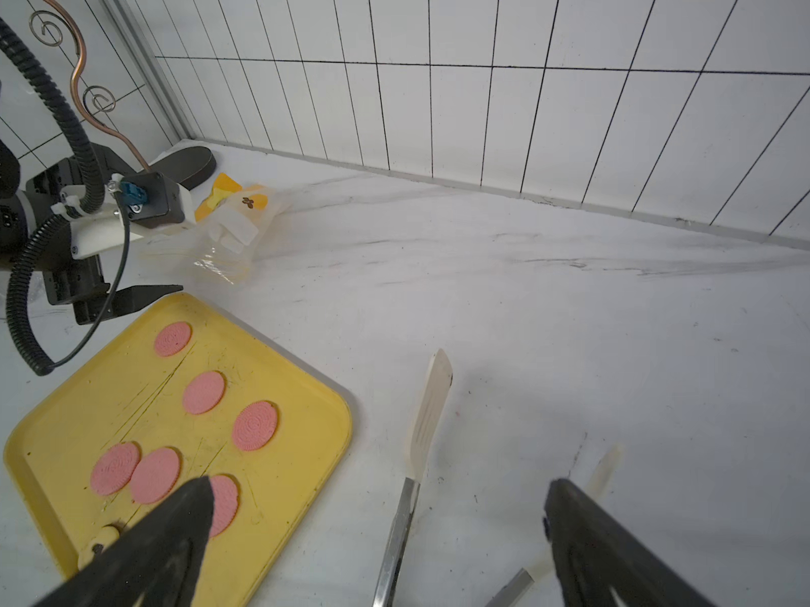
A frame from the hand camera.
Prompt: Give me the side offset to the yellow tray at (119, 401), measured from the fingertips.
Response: left 0.27 m

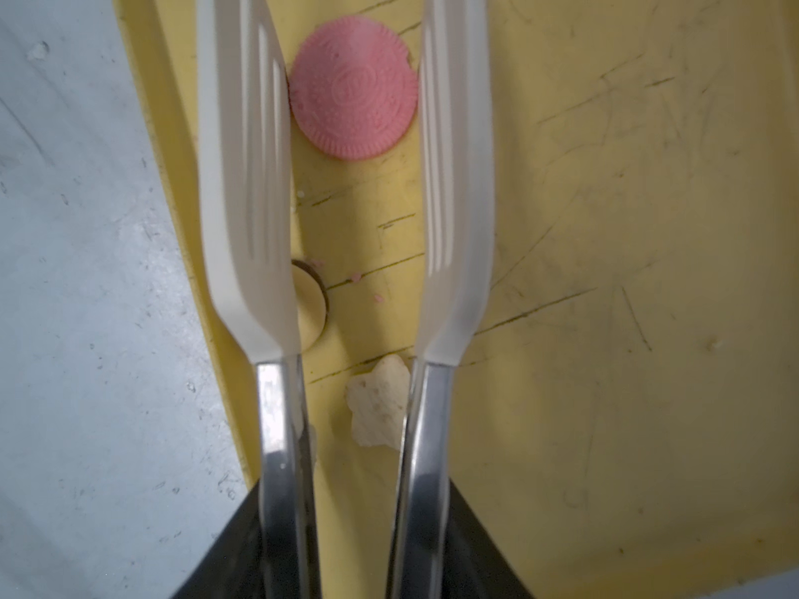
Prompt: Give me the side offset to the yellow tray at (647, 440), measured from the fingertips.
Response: right 0.11 m

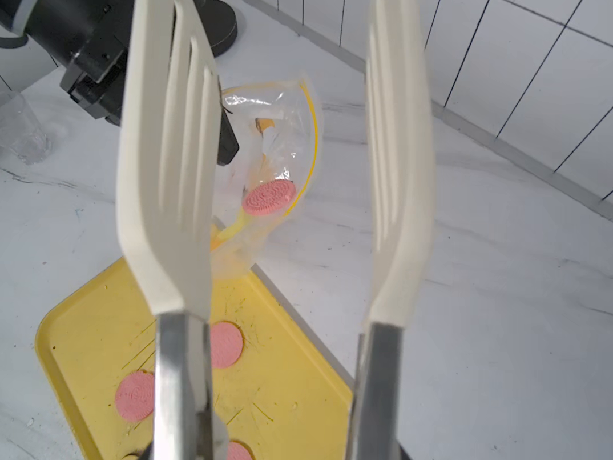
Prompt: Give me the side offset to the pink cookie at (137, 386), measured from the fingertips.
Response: left 0.14 m

